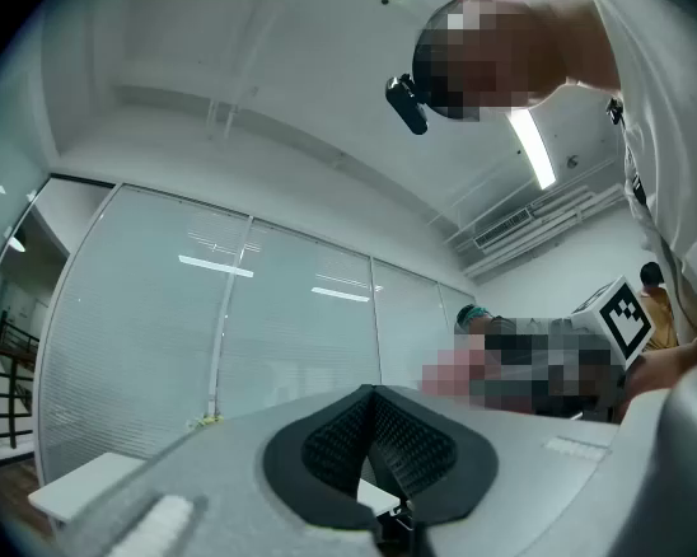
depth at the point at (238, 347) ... 0.98 metres
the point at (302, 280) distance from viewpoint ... 1.39 metres
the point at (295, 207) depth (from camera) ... 1.67 metres
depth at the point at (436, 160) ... 1.97 metres
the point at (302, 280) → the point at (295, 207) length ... 0.71 metres
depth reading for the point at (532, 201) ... 2.10 metres
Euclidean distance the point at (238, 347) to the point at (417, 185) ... 2.56 metres
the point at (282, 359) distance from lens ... 1.08 metres
